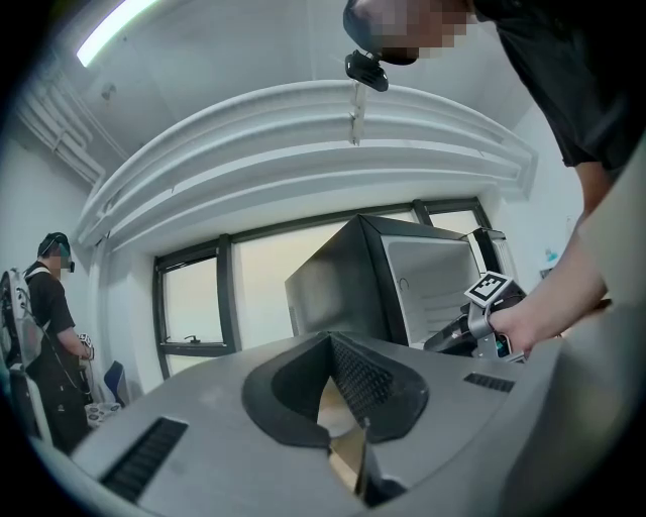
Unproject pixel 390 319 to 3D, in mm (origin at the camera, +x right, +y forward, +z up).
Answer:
(52, 114, -50)

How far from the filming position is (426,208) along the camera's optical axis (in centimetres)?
116.6

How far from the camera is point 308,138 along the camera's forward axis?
70.0cm

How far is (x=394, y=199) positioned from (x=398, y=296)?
47.19 inches

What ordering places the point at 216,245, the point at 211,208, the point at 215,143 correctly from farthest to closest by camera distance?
the point at 216,245 > the point at 211,208 > the point at 215,143

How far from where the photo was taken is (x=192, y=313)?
3.224 feet

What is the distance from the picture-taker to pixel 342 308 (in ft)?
0.533

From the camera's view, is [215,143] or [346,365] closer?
[346,365]

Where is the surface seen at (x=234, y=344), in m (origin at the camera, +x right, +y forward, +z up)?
(-0.644, 0.895, -0.609)

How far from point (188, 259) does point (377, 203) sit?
1.649m

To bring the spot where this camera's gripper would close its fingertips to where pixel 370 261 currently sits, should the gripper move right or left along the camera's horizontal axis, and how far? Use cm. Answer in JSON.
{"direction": "right", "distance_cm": 3.0}

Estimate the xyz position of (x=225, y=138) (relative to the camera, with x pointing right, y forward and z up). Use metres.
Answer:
(-0.524, 0.586, 0.624)

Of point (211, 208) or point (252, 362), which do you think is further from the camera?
point (211, 208)

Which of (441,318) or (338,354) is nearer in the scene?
(338,354)

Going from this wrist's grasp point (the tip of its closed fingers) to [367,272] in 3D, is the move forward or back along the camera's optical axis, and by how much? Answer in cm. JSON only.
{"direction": "forward", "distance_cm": 2.0}

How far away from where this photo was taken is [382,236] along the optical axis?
141 millimetres

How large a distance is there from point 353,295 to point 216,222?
114.4 cm

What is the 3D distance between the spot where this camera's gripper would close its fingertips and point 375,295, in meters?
0.042

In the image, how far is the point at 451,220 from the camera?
1.180 metres

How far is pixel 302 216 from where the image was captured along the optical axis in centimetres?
110.9

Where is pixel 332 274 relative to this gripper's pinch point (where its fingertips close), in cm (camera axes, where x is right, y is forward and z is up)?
(0.0, 7.0, 3.5)

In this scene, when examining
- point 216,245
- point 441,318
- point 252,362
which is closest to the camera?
point 252,362

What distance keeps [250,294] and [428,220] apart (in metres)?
1.541

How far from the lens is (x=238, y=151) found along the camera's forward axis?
2.168ft

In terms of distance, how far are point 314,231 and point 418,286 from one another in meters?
0.859

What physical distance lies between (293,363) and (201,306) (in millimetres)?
1391

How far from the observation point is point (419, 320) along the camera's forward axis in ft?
1.403
